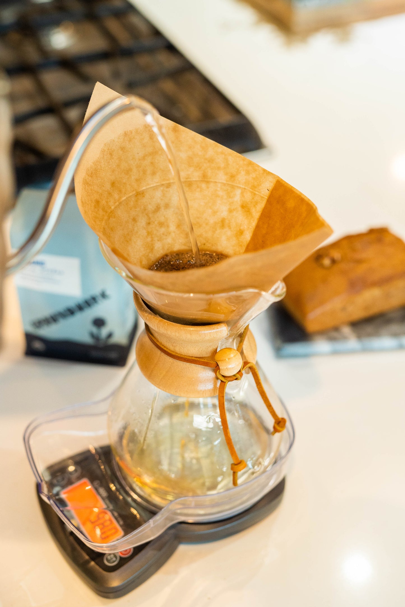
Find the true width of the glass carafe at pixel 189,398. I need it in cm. 14.2
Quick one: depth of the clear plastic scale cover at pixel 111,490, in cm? 55.5
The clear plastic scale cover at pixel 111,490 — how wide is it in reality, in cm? 17.9
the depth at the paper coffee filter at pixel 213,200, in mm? 523
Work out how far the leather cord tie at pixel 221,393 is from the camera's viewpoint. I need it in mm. 479
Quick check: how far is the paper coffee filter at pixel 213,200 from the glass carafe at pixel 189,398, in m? 0.136
